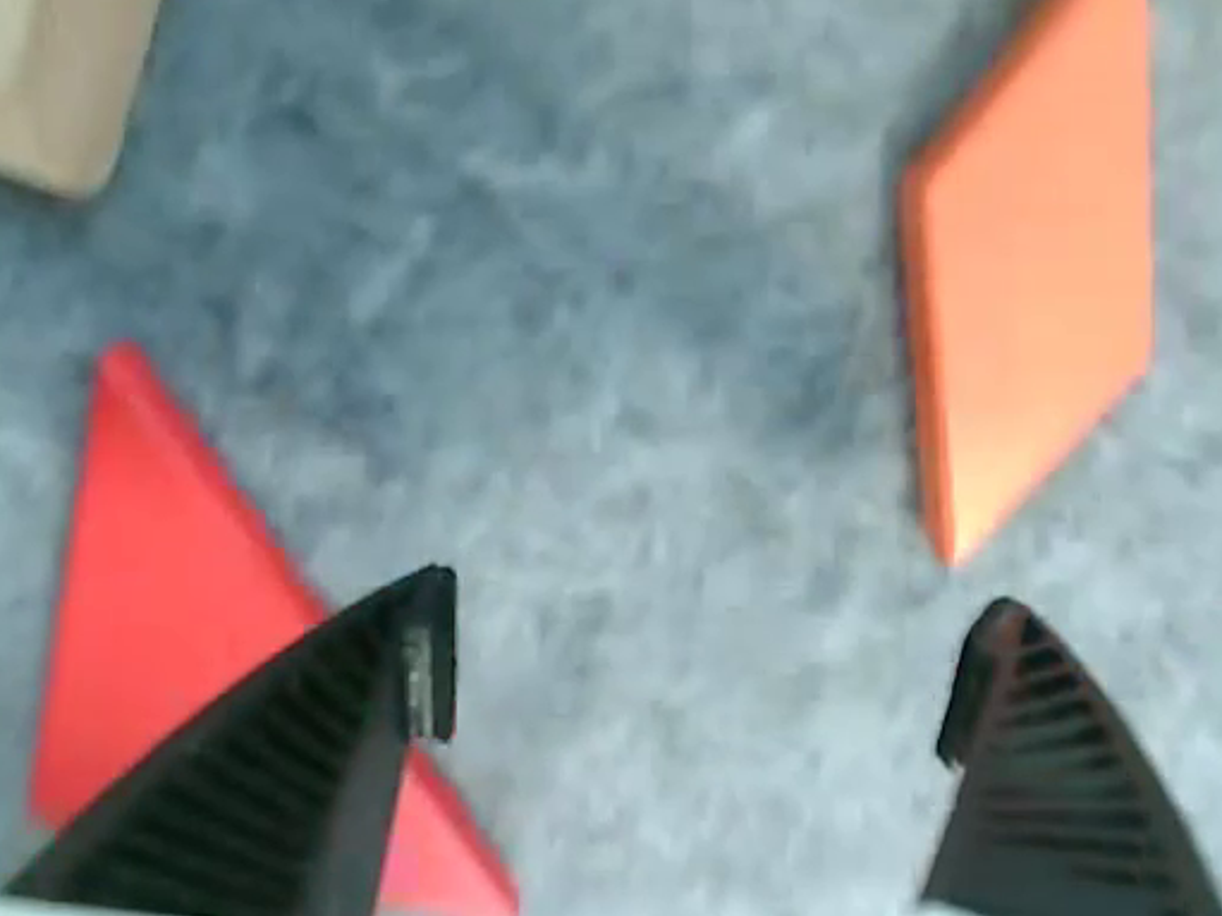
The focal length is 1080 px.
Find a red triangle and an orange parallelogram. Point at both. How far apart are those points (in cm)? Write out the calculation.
Red triangle: at (161, 587), depth ≈ 13.6 cm
Orange parallelogram: at (1034, 242), depth ≈ 12.4 cm
Difference in the image plane ≈ 11.2 cm
Depth difference = 13.6 - 12.4 = 1.2 cm
Total distance = √(difference in the image plane² + depth difference²) = √(11.2² + 1.2²) = 11.3 cm
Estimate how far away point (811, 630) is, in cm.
14.7
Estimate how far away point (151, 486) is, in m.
0.132
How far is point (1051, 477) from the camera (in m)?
0.141
